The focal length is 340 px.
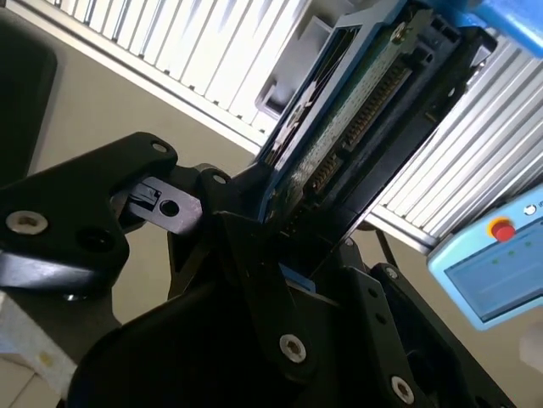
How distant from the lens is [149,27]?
1.495ft

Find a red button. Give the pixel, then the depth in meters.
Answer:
(501, 230), 0.505 meters

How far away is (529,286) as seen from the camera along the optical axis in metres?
0.579

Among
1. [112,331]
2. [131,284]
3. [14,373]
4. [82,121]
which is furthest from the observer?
[14,373]

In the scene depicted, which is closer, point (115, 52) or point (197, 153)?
point (115, 52)

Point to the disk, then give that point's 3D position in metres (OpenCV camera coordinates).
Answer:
(365, 119), at (0.029, -0.025, 0.102)

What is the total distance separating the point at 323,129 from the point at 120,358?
0.302 feet

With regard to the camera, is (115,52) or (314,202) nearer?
(314,202)

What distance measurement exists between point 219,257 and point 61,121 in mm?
1598

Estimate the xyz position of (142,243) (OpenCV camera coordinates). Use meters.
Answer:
(-0.625, 0.203, 1.641)

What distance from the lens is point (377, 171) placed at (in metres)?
0.104

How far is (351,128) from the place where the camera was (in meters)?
0.103

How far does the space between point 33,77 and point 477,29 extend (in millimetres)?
1570

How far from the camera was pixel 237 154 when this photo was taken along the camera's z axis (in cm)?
139.6

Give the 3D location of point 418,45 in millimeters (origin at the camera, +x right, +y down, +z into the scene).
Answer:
(41, -43, 91)

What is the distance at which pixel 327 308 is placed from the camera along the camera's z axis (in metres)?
0.094

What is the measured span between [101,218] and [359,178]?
0.240ft

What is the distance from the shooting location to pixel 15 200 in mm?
68

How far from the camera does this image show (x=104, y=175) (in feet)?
0.284
